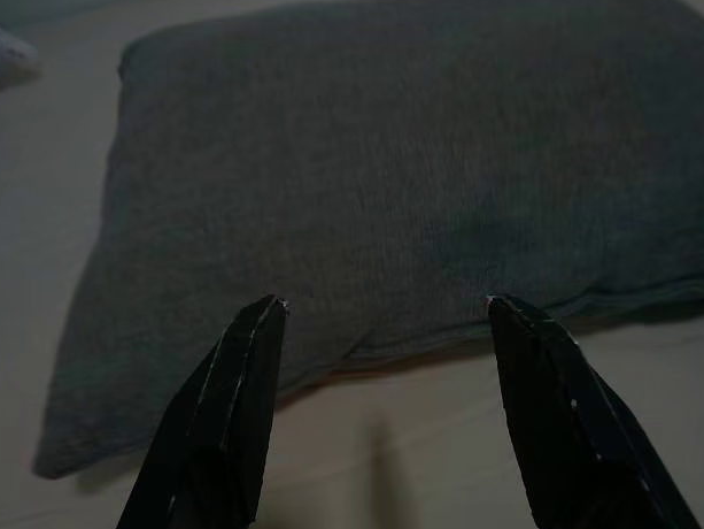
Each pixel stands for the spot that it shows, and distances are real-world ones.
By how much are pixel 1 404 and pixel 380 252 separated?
20.9 centimetres

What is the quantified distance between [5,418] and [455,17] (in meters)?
0.304

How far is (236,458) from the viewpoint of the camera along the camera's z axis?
0.236ft

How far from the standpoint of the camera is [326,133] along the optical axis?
0.653 ft

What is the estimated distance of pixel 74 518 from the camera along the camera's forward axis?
7.67 inches

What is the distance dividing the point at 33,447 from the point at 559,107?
0.288 metres

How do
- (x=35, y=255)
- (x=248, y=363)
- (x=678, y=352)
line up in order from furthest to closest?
(x=35, y=255) → (x=678, y=352) → (x=248, y=363)

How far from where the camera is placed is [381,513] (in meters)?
0.187

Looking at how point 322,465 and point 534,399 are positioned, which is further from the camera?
point 322,465

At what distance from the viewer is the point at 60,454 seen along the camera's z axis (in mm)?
177

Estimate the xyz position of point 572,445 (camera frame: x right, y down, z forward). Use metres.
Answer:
(0.034, 0.028, 0.071)

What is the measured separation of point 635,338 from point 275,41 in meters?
0.232

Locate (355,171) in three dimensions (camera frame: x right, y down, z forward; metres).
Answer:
(0.002, -0.038, 0.191)

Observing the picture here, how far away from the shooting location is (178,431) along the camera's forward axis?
2.73 inches

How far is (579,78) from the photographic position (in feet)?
0.691

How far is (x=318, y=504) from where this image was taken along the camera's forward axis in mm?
191

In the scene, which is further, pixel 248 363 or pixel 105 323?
pixel 105 323

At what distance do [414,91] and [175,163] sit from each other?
0.112 m

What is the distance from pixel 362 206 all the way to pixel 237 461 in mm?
128

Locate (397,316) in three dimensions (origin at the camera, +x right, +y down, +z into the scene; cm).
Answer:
(1.9, 2.2, 19.1)

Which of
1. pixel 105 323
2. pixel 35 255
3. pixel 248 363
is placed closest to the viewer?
pixel 248 363

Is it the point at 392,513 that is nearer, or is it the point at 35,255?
the point at 392,513

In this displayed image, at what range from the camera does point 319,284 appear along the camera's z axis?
0.182 metres
